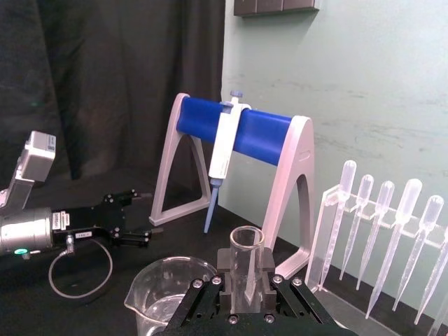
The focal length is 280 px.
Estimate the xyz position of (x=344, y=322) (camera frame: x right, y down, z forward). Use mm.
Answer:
(172, 219, 389)

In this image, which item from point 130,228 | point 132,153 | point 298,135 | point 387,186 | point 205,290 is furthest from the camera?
point 132,153

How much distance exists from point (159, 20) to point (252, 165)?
541mm

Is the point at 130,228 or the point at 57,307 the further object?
the point at 130,228

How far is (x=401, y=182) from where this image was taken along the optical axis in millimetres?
659

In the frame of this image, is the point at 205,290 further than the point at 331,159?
No

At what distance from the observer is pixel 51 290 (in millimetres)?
418

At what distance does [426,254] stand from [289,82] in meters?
0.564

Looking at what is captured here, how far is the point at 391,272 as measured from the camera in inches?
28.68

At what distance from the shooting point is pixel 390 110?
63.7 centimetres

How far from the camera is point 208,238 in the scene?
57.0 centimetres

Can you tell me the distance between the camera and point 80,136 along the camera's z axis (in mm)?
775

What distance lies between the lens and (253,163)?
97.4cm

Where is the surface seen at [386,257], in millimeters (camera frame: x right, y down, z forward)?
(197, 108, 331)

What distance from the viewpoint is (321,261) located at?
404mm

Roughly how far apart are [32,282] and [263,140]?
16.65 inches

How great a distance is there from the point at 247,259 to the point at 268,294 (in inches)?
0.77

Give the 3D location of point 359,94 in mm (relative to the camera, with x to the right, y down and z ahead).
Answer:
(336, -185, 680)

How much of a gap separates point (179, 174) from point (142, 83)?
0.344m

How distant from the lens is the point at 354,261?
0.775m

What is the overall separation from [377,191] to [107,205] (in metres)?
0.633

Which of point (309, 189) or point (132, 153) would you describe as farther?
point (132, 153)

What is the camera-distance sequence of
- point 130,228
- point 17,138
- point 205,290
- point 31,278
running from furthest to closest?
1. point 17,138
2. point 130,228
3. point 31,278
4. point 205,290
